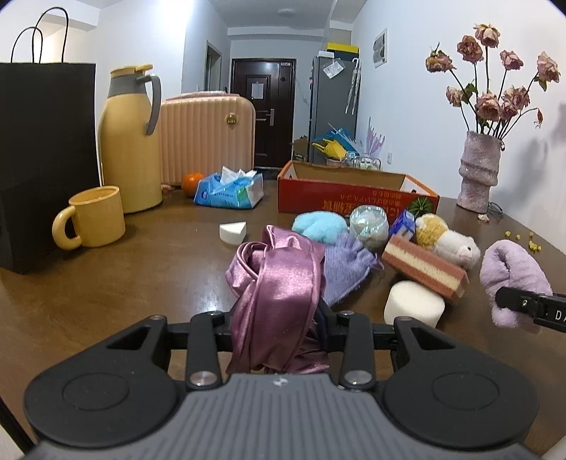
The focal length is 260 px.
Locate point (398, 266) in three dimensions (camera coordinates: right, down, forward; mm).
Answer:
(127, 32, 267)

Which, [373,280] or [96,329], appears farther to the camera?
[373,280]

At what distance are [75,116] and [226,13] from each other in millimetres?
4075

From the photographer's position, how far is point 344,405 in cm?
4.9

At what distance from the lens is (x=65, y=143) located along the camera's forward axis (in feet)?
1.052

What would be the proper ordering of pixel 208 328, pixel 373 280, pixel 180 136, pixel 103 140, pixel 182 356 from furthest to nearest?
pixel 180 136 > pixel 103 140 > pixel 373 280 > pixel 182 356 > pixel 208 328

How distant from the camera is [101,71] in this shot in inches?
83.98

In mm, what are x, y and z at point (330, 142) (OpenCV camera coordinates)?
(526, -1005, 2682)

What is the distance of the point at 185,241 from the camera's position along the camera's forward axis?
0.384 metres

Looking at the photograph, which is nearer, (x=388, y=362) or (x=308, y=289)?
(x=308, y=289)

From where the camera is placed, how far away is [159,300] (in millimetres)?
255

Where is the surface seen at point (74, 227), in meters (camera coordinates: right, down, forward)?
(-0.330, -0.014, 0.328)

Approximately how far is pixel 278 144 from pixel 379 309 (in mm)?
4740

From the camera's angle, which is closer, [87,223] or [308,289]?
[308,289]

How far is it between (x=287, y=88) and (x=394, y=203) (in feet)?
14.874

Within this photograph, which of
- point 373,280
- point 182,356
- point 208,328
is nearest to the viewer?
point 208,328

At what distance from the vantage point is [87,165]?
393 millimetres

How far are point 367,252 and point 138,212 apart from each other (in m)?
0.439

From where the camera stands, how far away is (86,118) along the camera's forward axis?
1.178 feet

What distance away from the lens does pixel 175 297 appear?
0.867 feet

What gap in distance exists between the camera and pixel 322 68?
8.577 feet

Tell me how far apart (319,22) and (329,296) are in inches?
177.94

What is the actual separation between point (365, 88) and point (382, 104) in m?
0.641
